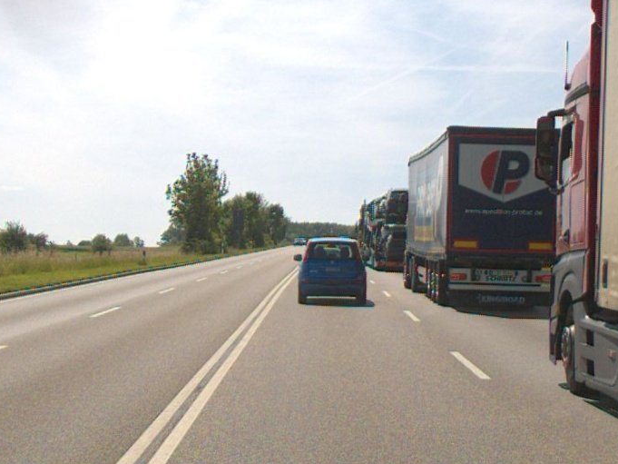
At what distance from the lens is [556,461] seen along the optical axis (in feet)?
34.4

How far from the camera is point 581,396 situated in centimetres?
1508

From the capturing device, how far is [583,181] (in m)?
14.7

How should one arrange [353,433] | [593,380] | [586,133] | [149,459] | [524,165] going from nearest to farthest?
[149,459] → [353,433] → [593,380] → [586,133] → [524,165]

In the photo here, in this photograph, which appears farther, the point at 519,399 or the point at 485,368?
the point at 485,368

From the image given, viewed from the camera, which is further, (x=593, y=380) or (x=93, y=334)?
(x=93, y=334)

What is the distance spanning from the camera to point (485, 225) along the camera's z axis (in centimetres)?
3276

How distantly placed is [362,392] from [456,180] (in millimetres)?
17804

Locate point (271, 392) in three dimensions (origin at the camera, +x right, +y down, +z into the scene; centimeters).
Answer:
(-38, 155, 1485)

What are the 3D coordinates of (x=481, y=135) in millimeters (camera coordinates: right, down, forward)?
(3804, -2026, 32526)

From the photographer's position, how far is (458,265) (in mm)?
34747

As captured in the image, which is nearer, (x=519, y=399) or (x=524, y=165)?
(x=519, y=399)

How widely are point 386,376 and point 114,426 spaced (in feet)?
17.6

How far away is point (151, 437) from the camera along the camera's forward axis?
11402 millimetres

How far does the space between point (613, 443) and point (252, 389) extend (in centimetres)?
462

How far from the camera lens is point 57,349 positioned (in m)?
20.5

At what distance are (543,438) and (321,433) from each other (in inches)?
69.4

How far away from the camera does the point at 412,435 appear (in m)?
11.7

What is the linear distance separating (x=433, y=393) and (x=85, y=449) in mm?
5265

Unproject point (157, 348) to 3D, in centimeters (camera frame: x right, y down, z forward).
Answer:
(-217, 158, 2091)

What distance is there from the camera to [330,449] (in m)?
10.8

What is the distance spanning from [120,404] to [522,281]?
20.3 meters

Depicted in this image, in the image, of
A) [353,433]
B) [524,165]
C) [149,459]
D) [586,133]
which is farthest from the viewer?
[524,165]
